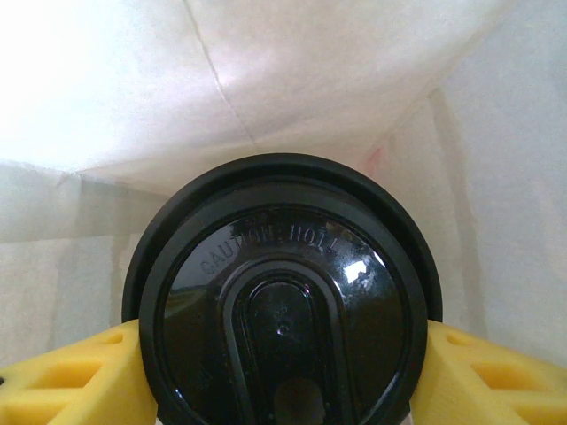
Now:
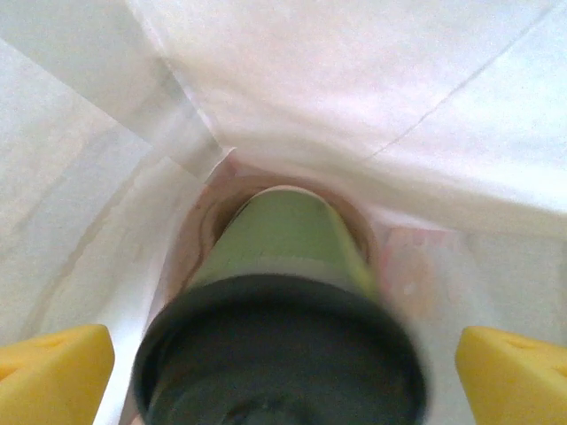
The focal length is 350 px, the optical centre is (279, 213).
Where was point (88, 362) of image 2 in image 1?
on the gripper
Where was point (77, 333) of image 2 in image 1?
on the gripper
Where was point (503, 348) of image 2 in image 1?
on the gripper
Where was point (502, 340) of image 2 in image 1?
on the gripper
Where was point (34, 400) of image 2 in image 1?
on the gripper
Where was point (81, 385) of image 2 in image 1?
on the gripper
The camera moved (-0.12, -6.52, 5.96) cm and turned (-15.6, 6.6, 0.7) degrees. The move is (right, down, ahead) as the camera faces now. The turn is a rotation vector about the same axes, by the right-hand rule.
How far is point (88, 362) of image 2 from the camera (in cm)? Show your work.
Match in image 1: it moves with the camera, so can't triangulate
Depth ≈ 8.3 cm
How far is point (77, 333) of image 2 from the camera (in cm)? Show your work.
Match in image 1: it moves with the camera, so can't triangulate
Depth ≈ 8.4 cm
